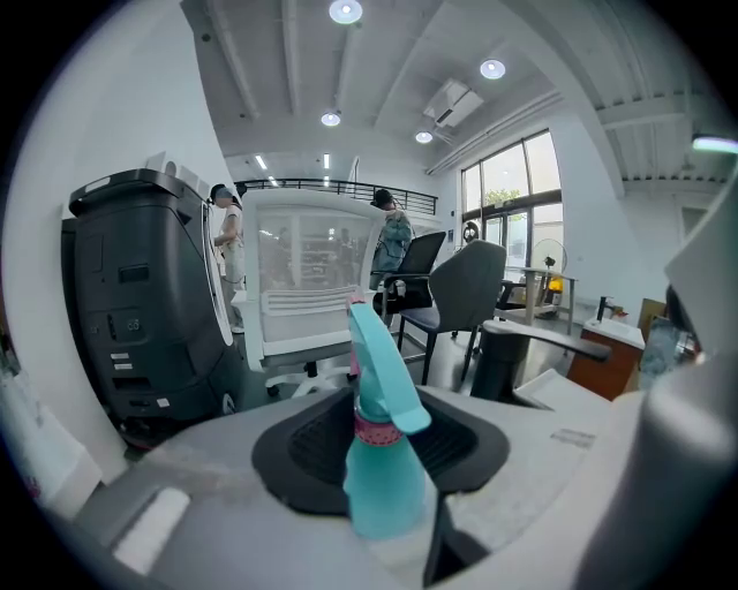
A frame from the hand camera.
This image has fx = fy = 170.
Q1. Let me check the distance from the point at 374,184 to the point at 256,248. (Unit: meters) Just the number.
A1. 5.79

Q2. At what distance from the camera does the point at 473,210 appear? (Unit: meters) Just the number.
A2. 4.43

Q3. Could you work out the distance between the point at 473,210 and the point at 306,180? (Unit: meters) Just the number.
A3. 5.08

Q4. Not the pixel distance, the real one: how far is the point at 283,251 from the point at 338,377? (Unit: meters) Just the number.
A4. 0.77

